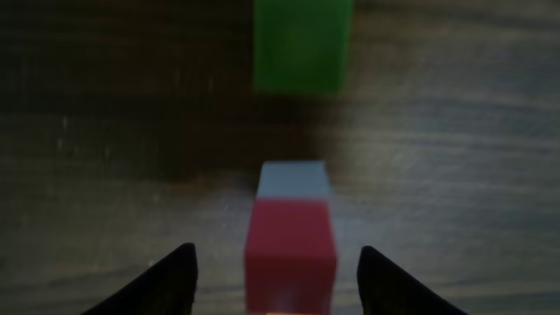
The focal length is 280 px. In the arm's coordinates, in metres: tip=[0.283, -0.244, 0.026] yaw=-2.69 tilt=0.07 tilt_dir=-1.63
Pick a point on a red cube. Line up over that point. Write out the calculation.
Red cube: pixel (289, 257)
Spot straight below the gripper: (274, 263)
Gap right in the picture ≈ 0.004 m
Gap up in the picture ≈ 0.016 m
Picture right, in the arm's axes = (cos(yaw), sin(yaw)) = (cos(-2.69), sin(-2.69)) = (-0.900, -0.436)
Picture up, in the arm's axes = (-sin(yaw), cos(yaw)) = (0.436, -0.900)
Move = gap right × picture right + gap up × picture up = 0.004 × (-0.900, -0.436) + 0.016 × (0.436, -0.900) = (0.003, -0.016) m
Goal = tip + move = (0.283, -0.244) + (0.003, -0.016) = (0.286, -0.260) m
Distance to move = √(0.003² + (-0.016)²) = 0.016 m
Lined up already (within 0.02 m)? 0.016 < 0.02, so yes
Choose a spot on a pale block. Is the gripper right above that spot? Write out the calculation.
Pale block: pixel (295, 180)
Spot straight below the gripper: (274, 263)
Gap right in the picture ≈ 0.007 m
Gap up in the picture ≈ 0.020 m
Picture right, in the arm's axes = (cos(yaw), sin(yaw)) = (cos(-2.69), sin(-2.69)) = (-0.900, -0.436)
Picture up, in the arm's axes = (-sin(yaw), cos(yaw)) = (0.436, -0.900)
Move = gap right × picture right + gap up × picture up = 0.007 × (-0.900, -0.436) + 0.020 × (0.436, -0.900) = (0.002, -0.021) m
Goal = tip + move = (0.283, -0.244) + (0.002, -0.021) = (0.285, -0.265) m
Distance to move = √(0.002² + (-0.021)²) = 0.021 m
Lined up (within 0.02 m)? 0.021 ≥ 0.02, so no
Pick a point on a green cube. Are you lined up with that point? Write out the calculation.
Green cube: pixel (297, 44)
Spot straight below the gripper: (274, 263)
Gap right in the picture ≈ 0.007 m
Gap up in the picture ≈ 0.069 m
Picture right, in the arm's axes = (cos(yaw), sin(yaw)) = (cos(-2.69), sin(-2.69)) = (-0.900, -0.436)
Picture up, in the arm's axes = (-sin(yaw), cos(yaw)) = (0.436, -0.900)
Move = gap right × picture right + gap up × picture up = 0.007 × (-0.900, -0.436) + 0.069 × (0.436, -0.900) = (0.024, -0.065) m
Goal = tip + move = (0.283, -0.244) + (0.024, -0.065) = (0.307, -0.309) m
Distance to move = √(0.024² + (-0.065)²) = 0.069 m
Lined up (within 0.02 m)? 0.069 ≥ 0.02, so no
